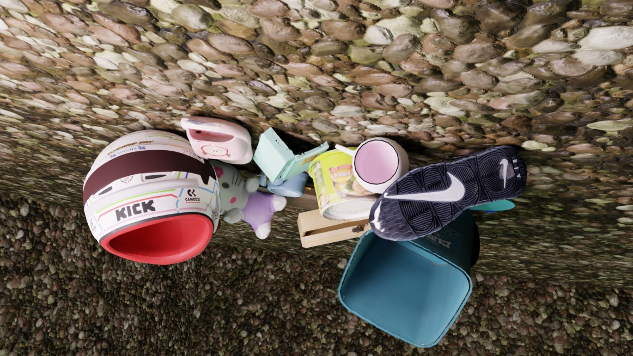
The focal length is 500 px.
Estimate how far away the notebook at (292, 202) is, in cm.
128.1
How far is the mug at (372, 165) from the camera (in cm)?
80.6
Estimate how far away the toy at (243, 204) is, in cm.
115.2
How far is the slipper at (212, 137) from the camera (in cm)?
89.0
